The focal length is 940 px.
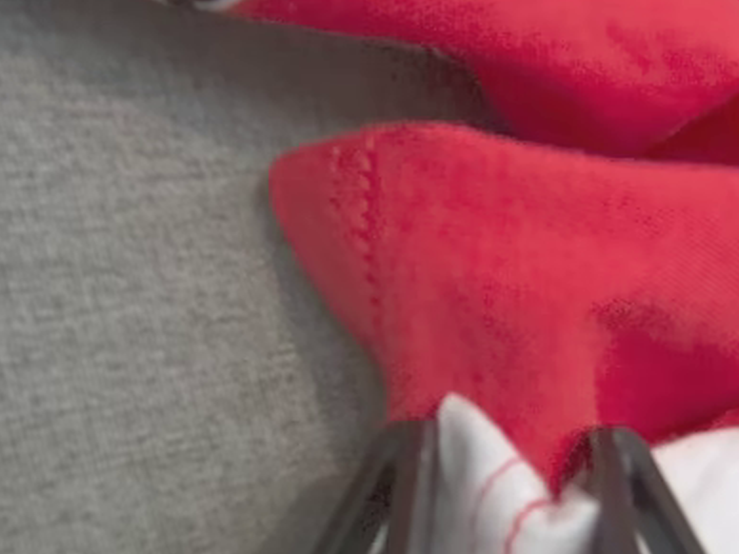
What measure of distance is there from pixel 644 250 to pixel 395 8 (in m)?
0.039

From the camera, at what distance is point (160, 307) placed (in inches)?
4.16

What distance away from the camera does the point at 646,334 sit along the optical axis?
0.365 ft

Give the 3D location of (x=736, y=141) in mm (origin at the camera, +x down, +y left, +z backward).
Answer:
(-18, -48, -121)

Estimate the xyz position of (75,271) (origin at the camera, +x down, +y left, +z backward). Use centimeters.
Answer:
(0.0, 3.0, -10.2)

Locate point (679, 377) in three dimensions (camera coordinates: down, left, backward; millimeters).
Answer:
(13, -40, -116)

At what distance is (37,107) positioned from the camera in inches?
4.15

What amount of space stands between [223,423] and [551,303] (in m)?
0.039

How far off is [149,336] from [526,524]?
4.6 cm

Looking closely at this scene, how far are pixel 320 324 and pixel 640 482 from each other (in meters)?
0.044

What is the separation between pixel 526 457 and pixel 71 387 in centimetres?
4.9

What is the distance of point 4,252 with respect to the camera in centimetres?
9.9

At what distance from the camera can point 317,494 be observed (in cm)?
10.9

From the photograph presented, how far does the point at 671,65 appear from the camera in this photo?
11.1 cm

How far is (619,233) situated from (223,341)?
0.047 meters

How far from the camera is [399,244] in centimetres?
10.5

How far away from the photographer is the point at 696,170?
0.367 ft

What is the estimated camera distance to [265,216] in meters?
0.115
